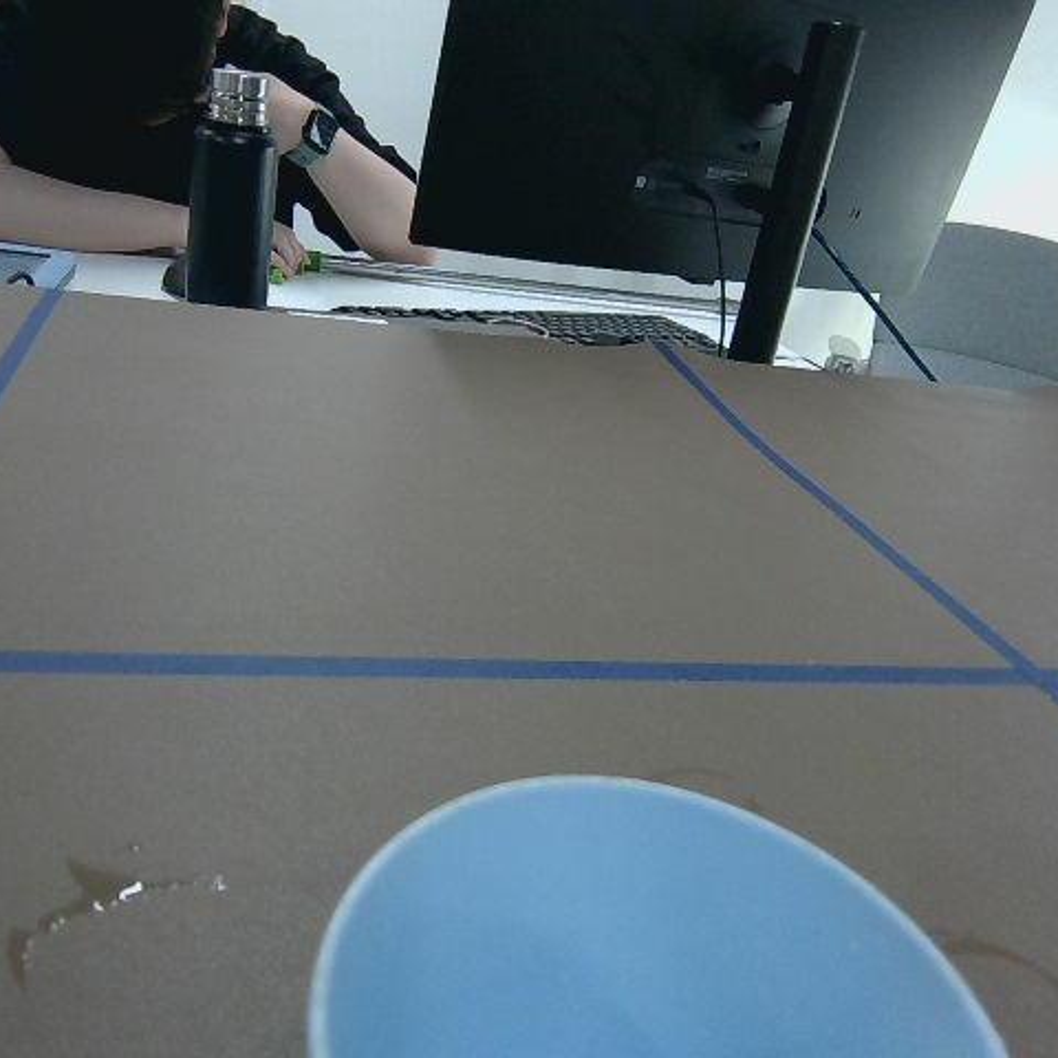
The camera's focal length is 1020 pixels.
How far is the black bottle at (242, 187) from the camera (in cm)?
83.1
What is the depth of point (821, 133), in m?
0.75
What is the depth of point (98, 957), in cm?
20.5
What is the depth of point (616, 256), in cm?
83.0
